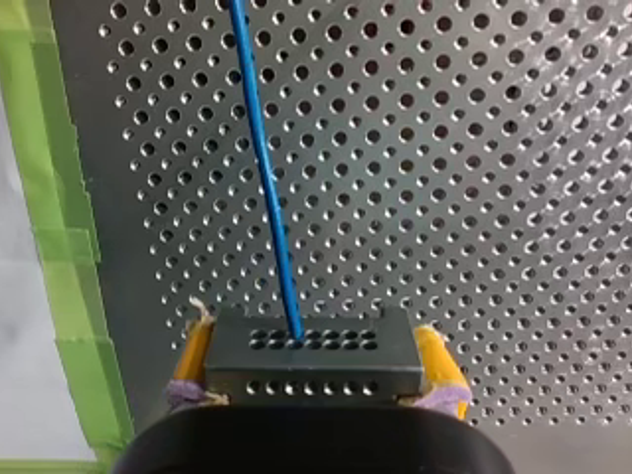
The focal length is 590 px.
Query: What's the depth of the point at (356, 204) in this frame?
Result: 382 millimetres.
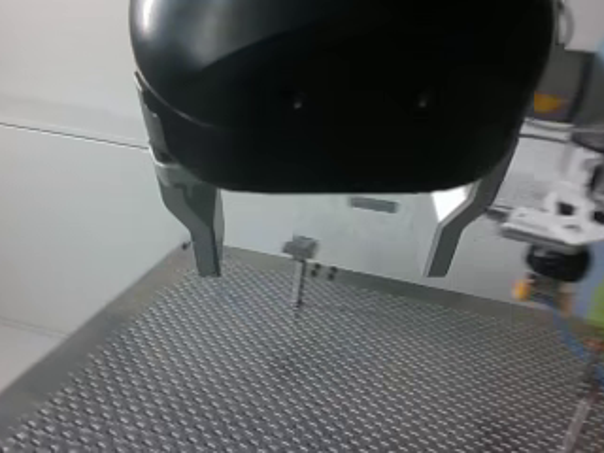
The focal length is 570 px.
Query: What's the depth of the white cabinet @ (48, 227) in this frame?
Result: 1709 millimetres.
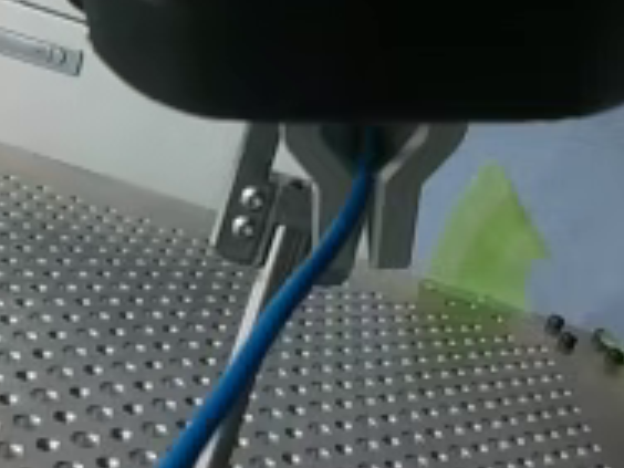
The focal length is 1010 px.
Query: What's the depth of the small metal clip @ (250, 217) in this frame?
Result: 222 millimetres.
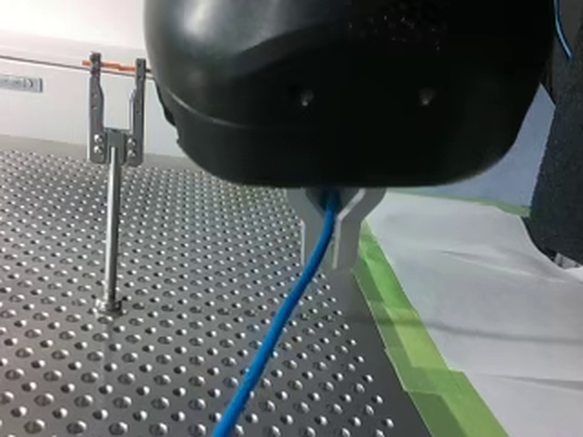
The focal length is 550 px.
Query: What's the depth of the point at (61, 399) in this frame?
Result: 291 millimetres.
